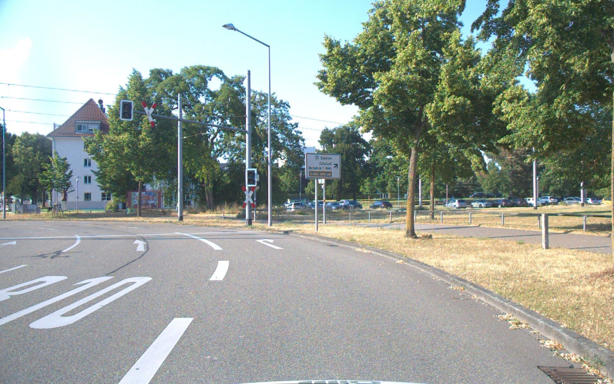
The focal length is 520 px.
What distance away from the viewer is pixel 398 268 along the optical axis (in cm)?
1145

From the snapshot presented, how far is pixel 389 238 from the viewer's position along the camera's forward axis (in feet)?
59.5

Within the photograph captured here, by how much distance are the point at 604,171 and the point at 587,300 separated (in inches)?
674

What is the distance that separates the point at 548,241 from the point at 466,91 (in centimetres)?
530

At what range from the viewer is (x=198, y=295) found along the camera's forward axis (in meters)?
8.15

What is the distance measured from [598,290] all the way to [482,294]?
1.66 metres

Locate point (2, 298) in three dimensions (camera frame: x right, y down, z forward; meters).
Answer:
(-4.72, 1.59, 7.87)

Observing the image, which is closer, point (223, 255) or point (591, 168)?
point (223, 255)

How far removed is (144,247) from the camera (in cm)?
1677

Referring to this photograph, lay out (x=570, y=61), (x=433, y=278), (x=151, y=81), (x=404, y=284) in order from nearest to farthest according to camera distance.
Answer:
(x=570, y=61) → (x=404, y=284) → (x=433, y=278) → (x=151, y=81)

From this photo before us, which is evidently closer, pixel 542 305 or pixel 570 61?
pixel 542 305

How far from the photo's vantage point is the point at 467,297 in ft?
26.2

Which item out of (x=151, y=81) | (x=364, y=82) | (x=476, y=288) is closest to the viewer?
(x=476, y=288)

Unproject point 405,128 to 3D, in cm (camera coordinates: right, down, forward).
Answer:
(376, -230, 2075)

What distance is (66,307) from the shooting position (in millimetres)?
7215

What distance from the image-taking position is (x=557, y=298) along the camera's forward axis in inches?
287

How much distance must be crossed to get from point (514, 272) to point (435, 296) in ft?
8.19

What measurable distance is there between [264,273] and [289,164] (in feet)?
156

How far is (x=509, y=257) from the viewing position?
12.6 m

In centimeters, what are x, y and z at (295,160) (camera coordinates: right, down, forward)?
(-183, -308, 5912)

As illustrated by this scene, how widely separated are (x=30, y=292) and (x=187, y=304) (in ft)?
9.87

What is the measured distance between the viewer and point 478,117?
16.6 meters

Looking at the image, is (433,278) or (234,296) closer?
(234,296)
